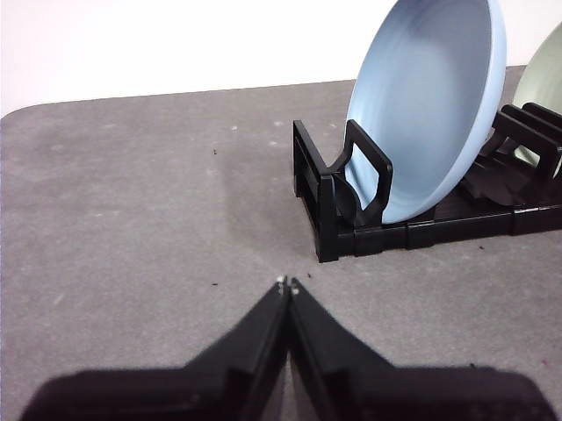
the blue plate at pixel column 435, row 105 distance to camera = 31.8 cm
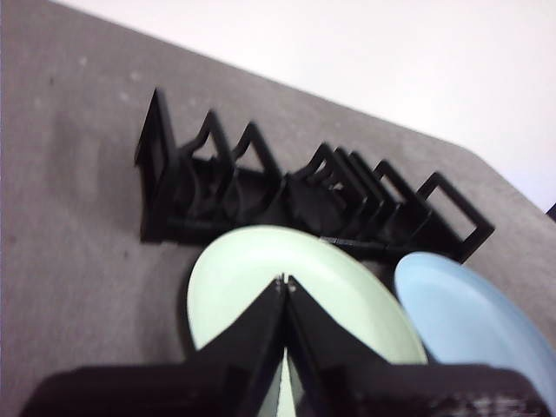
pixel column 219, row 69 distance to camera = 71.2 cm
